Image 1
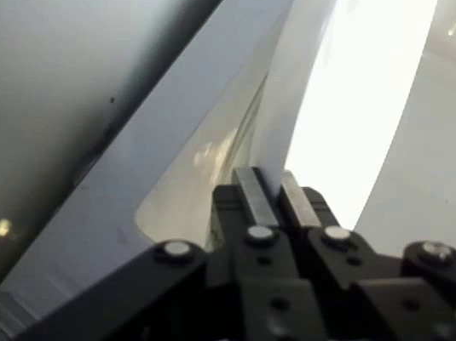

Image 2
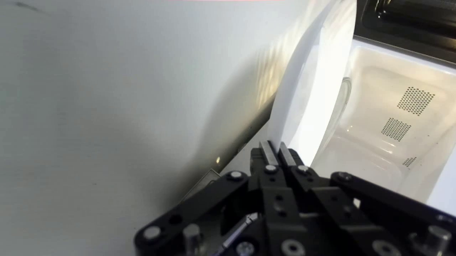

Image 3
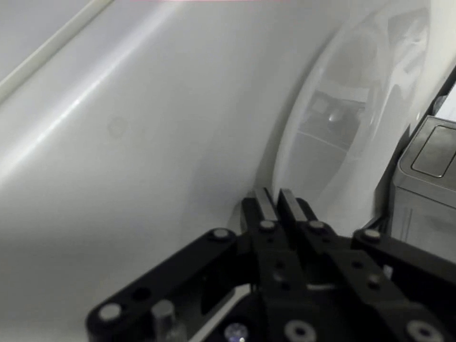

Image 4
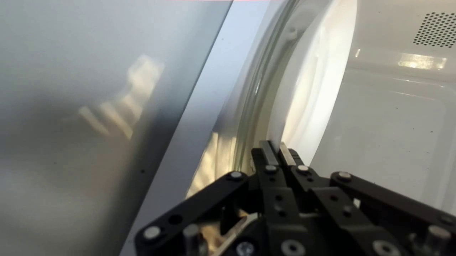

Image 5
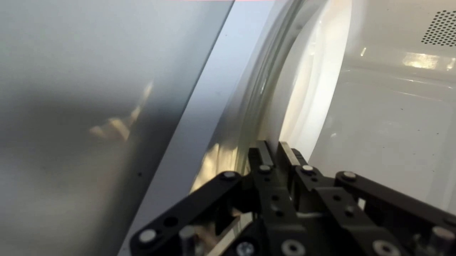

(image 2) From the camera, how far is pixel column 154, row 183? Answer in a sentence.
The depth is 10 inches.
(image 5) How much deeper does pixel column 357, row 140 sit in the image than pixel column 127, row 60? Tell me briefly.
by 9 inches
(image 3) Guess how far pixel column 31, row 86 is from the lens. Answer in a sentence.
It's roughly 4 inches from the lens.
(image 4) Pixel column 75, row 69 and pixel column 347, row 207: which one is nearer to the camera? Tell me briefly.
Closer: pixel column 347, row 207
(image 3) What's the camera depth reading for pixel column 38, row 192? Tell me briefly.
Looks like 3 inches.
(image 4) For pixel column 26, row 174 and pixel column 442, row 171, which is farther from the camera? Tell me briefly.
Pixel column 442, row 171, by depth.
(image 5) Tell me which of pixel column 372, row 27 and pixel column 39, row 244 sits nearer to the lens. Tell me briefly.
Pixel column 39, row 244, by the look of it.
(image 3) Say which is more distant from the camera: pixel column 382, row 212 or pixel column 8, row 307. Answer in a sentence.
That's pixel column 382, row 212.
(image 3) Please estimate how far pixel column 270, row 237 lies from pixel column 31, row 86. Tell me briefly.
4 inches or so.
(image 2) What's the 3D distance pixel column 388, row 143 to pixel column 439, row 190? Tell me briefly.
About 6 inches.
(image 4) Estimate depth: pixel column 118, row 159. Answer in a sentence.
Pixel column 118, row 159 sits about 6 inches away.
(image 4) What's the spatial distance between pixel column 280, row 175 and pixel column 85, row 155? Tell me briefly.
4 inches
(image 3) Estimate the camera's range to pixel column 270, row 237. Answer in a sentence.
That's 5 inches.
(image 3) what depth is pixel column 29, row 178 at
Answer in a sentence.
Its depth is about 3 inches.
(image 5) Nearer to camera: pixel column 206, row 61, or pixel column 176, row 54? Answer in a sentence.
That's pixel column 176, row 54.
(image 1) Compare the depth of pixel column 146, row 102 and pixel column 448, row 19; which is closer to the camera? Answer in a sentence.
It's pixel column 146, row 102.
